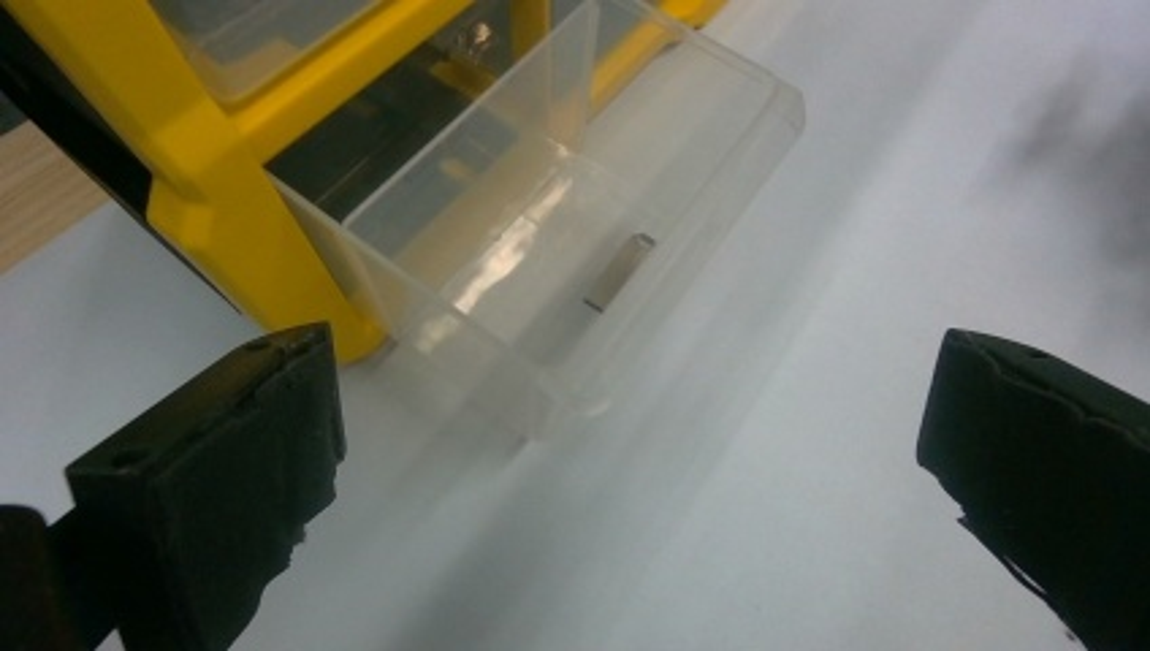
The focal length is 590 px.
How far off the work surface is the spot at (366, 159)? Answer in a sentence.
Relative to the work surface, the height of the spot at (366, 159) is 0.019 metres.
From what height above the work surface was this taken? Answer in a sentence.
The camera is 0.226 metres above the work surface.
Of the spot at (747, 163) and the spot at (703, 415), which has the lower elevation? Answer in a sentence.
The one that's lower is the spot at (703, 415).
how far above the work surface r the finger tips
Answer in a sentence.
The fingertips are 0.120 metres off the work surface.
